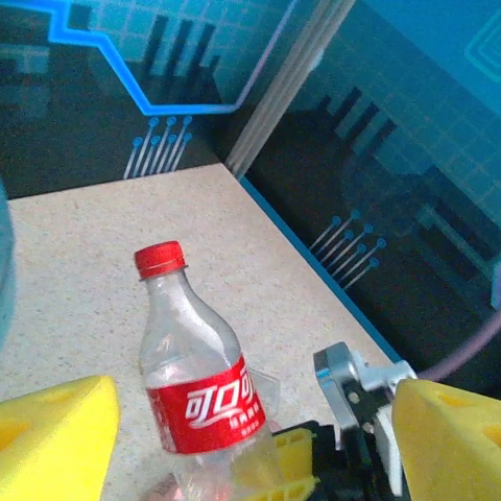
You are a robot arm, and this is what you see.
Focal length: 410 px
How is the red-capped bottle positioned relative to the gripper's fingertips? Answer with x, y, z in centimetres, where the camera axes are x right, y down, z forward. (-2.7, 5.5, 14.4)
